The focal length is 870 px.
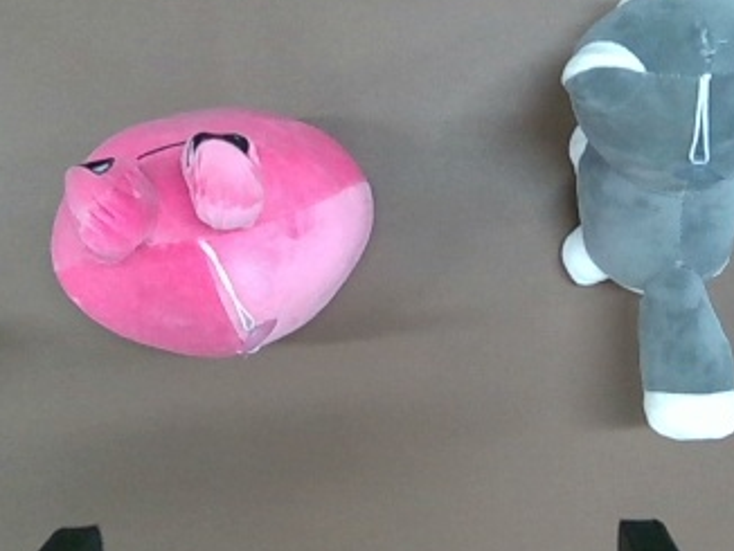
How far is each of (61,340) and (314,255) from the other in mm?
235

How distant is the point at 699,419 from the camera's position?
0.486 metres

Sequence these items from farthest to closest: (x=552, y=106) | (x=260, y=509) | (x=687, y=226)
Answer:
(x=260, y=509) → (x=552, y=106) → (x=687, y=226)

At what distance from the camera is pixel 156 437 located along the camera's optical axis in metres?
0.631

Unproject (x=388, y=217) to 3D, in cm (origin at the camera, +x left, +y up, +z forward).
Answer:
(-1.5, 4.1, 59.9)

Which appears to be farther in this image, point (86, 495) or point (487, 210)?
point (86, 495)

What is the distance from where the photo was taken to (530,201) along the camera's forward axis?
0.589 m

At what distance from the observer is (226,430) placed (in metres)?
0.626

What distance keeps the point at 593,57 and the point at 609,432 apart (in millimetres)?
287

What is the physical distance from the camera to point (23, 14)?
1.984ft

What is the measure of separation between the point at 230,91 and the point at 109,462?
275 millimetres

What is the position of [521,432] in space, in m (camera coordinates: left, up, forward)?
(-0.108, -0.109, 0.608)

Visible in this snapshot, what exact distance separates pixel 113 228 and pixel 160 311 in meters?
0.087

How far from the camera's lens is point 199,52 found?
597 mm

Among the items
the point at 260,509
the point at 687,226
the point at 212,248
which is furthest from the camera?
the point at 260,509

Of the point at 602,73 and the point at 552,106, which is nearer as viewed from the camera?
the point at 602,73

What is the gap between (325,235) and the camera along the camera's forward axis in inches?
19.60

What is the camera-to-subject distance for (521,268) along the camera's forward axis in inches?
23.42

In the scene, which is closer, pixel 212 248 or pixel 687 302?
pixel 212 248

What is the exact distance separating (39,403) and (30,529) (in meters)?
0.092

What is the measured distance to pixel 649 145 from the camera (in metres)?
0.447

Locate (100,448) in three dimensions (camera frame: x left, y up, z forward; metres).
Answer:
(0.187, -0.121, 0.635)

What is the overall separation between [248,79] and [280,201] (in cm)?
16.2
